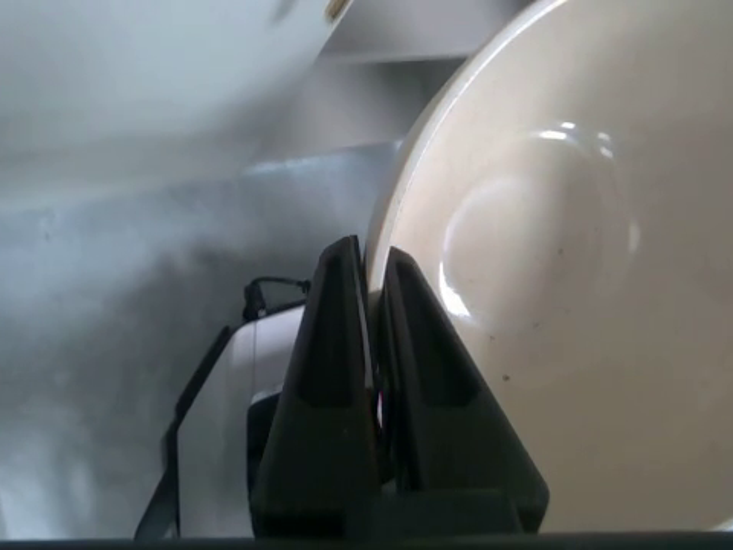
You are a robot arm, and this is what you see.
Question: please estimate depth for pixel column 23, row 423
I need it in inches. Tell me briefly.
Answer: It's about 26.8 in away.

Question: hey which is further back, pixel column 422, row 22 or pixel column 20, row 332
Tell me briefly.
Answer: Farther: pixel column 20, row 332

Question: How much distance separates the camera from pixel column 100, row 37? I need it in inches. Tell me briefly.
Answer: Approximately 12.1 in.

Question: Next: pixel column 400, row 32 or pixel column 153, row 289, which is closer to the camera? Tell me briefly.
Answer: Going with pixel column 400, row 32.

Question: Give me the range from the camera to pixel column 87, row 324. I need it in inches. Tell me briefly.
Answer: About 28.6 in from the camera.

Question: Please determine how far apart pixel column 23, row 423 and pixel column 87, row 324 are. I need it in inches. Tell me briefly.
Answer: roughly 6.5 in

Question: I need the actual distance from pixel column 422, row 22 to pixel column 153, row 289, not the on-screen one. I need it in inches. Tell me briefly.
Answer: It comes to 21.6 in.

